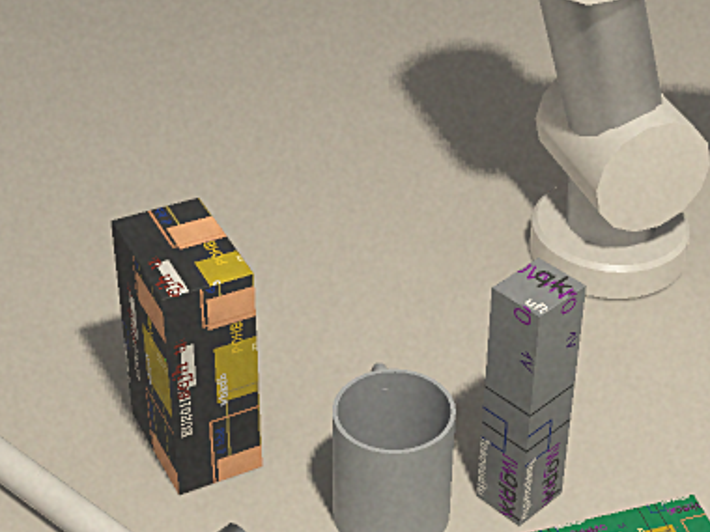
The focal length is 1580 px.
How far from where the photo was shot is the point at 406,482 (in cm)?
101.0

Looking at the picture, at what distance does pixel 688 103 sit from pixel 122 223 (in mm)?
661

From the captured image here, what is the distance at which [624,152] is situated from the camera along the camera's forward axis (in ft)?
3.86

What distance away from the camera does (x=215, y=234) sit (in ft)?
3.42

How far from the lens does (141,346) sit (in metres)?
1.07

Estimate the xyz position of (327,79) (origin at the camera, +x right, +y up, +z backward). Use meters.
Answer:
(-0.026, 0.179, -1.526)

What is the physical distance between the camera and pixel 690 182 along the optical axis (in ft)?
4.00

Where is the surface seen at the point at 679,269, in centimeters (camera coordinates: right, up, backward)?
(26.4, -0.3, -127.6)

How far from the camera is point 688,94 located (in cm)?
151.2

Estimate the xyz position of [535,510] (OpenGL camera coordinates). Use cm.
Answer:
(12.3, -16.7, -107.6)

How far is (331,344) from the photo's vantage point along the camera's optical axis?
1220mm

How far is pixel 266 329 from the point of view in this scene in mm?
1234

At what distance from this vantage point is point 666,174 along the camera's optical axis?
3.955 ft
